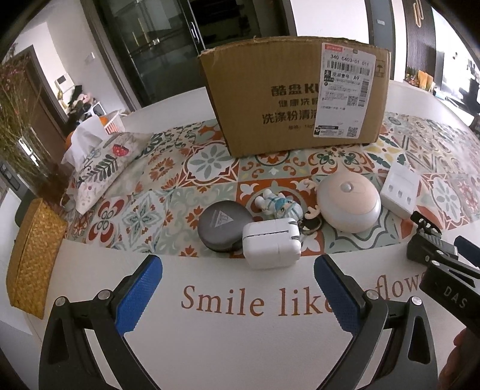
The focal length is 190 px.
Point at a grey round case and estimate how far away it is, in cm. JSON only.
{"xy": [223, 229], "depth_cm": 16.9}
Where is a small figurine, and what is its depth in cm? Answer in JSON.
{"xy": [280, 205], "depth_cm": 17.2}
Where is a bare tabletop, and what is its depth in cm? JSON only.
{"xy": [228, 344], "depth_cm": 12.9}
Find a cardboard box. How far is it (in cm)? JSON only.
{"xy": [295, 96], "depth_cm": 17.6}
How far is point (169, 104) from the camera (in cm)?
52.8
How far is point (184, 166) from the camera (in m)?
0.281
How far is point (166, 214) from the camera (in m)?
0.233
